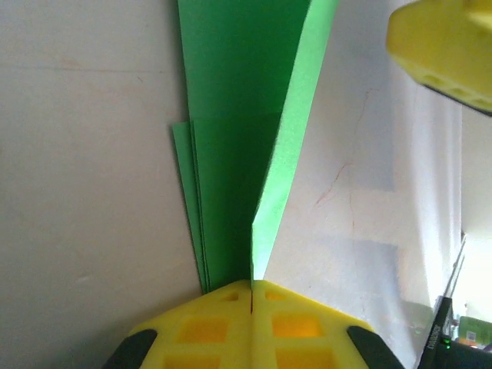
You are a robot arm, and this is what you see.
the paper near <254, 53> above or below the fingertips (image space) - above
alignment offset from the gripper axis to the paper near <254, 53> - 0.001 m right, 0.068 m up
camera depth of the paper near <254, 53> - 0.093 m
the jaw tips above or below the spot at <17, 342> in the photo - above
